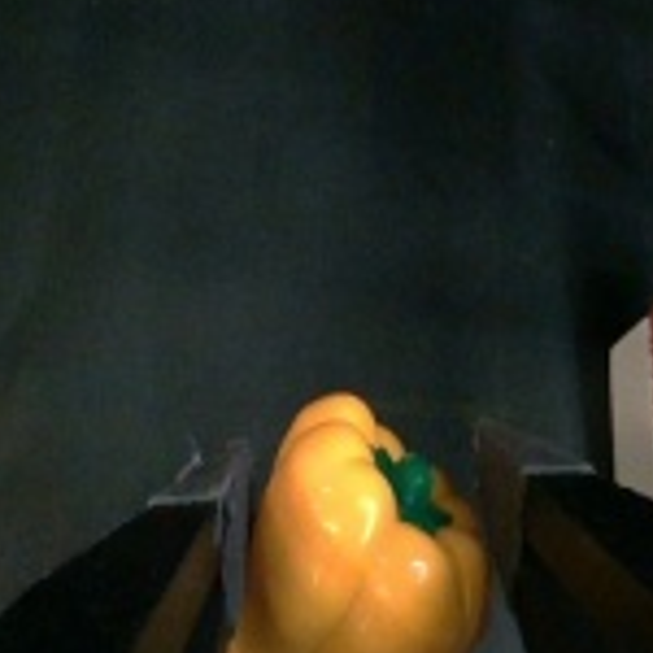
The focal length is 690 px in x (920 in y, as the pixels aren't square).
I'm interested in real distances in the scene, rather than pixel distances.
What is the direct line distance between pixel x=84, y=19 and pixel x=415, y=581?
17.7 centimeters
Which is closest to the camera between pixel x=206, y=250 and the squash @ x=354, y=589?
The squash @ x=354, y=589
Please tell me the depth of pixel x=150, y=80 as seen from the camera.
21.9 centimeters
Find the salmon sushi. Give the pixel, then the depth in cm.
I'd need a view that shows the salmon sushi, and this one doesn't.
